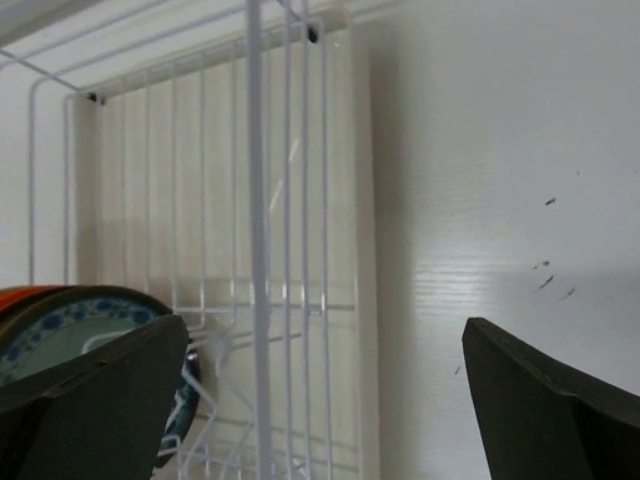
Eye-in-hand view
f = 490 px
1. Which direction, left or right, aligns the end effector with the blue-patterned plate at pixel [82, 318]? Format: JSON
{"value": "left"}
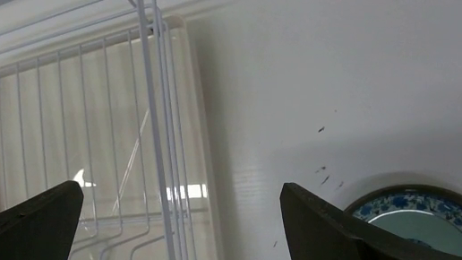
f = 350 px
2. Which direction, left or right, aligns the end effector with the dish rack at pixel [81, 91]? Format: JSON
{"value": "left"}
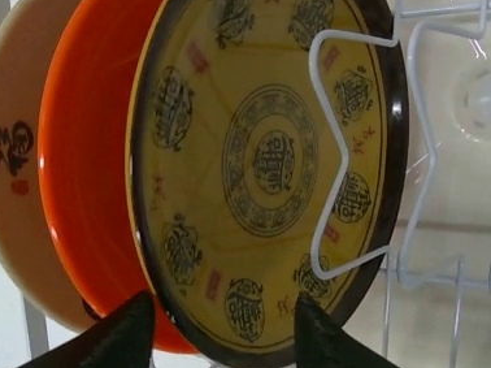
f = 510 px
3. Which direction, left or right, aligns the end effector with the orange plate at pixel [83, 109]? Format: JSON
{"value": "left"}
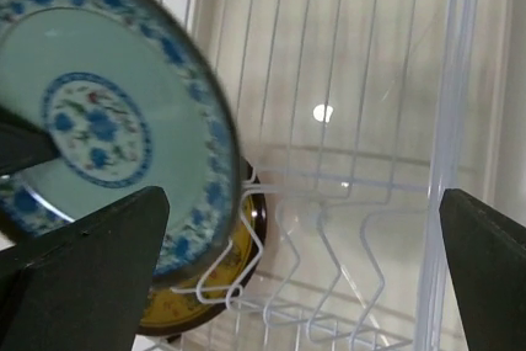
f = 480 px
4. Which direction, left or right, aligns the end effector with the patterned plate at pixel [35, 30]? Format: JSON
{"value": "left"}
